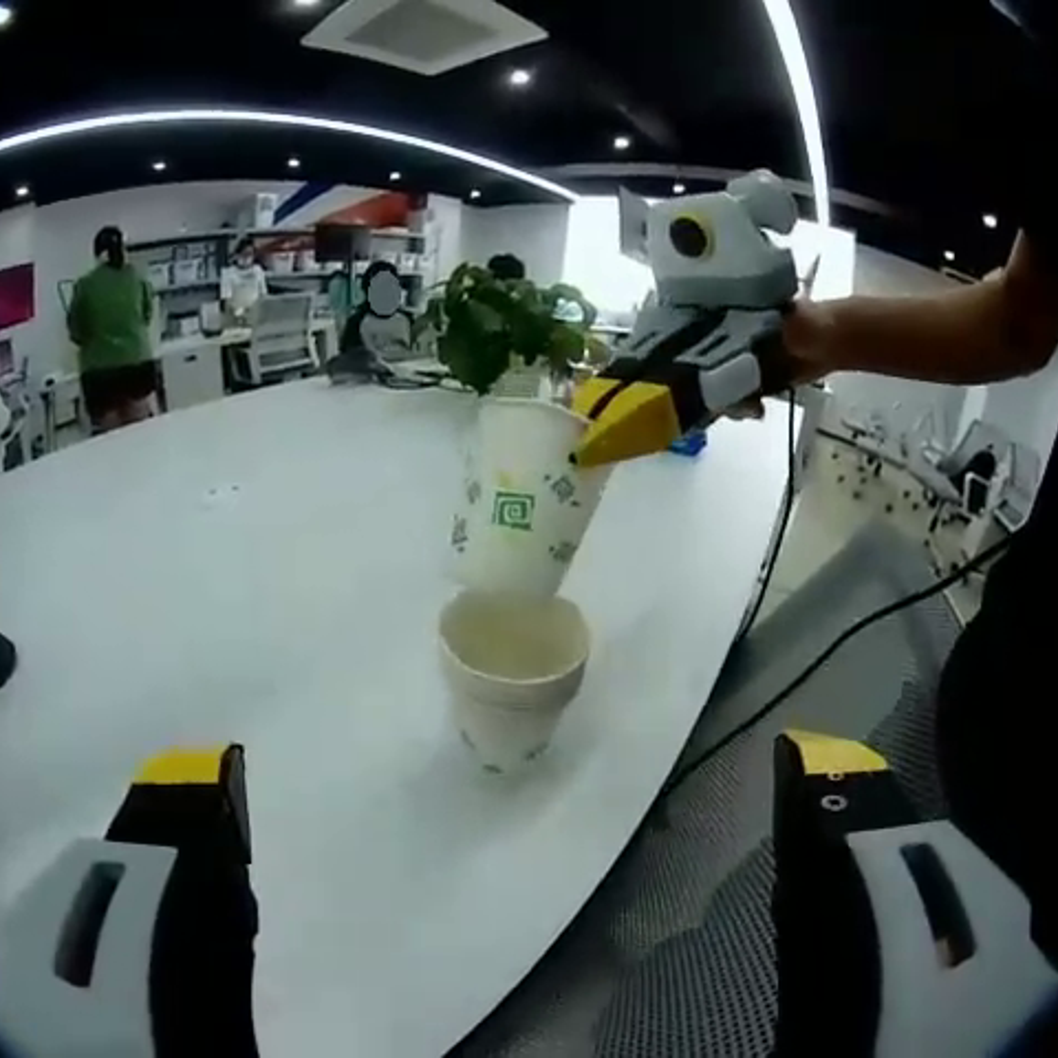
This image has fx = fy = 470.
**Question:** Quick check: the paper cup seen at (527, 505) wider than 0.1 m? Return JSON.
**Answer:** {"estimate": false}

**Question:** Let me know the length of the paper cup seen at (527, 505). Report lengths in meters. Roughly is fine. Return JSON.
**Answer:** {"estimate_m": 0.08}

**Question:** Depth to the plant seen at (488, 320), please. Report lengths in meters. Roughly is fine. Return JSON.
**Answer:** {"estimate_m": 0.78}

